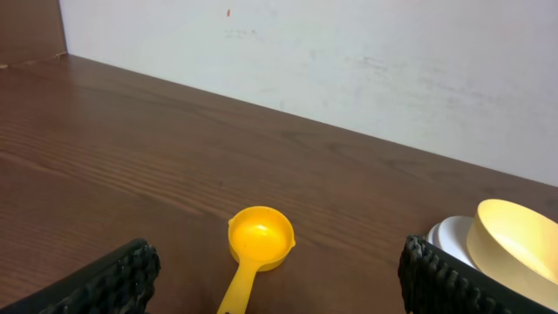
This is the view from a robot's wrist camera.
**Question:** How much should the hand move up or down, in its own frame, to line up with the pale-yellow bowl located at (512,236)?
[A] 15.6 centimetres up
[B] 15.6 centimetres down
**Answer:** [B] 15.6 centimetres down

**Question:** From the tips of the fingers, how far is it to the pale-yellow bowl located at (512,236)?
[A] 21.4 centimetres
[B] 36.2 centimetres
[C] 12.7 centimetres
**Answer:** [B] 36.2 centimetres

